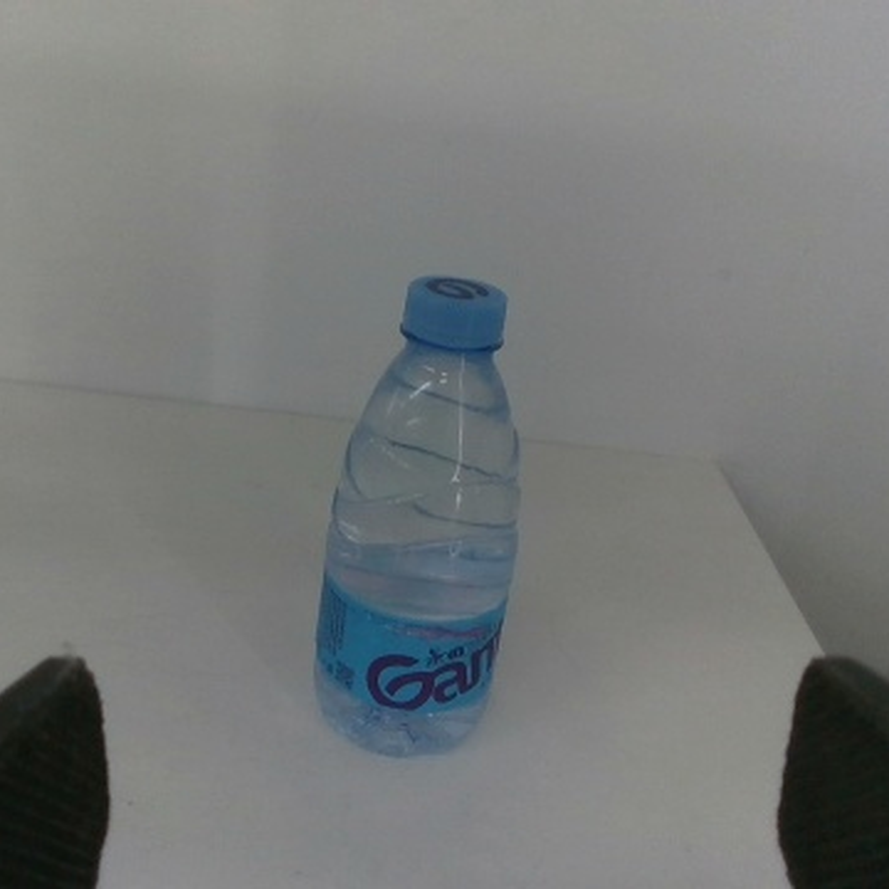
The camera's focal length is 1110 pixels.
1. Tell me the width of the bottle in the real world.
Approx. 0.061 meters.
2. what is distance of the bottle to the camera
Approx. 0.354 meters.
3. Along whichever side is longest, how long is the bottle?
Approx. 0.164 meters.
